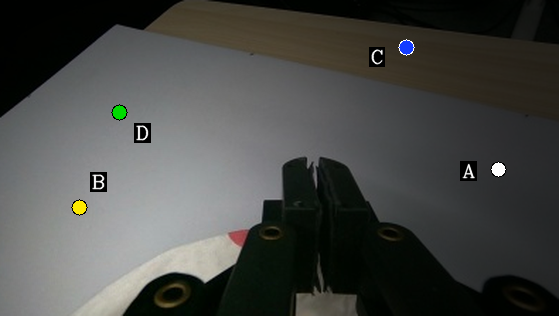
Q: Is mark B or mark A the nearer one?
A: Of the two, mark B and mark A, the one nearest the camera is mark A.
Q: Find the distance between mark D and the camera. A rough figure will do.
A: In this image, the depth of mark D is roughly 10 inches.
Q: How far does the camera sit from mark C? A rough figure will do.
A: Mark C has a depth from the camera of 10 inches.
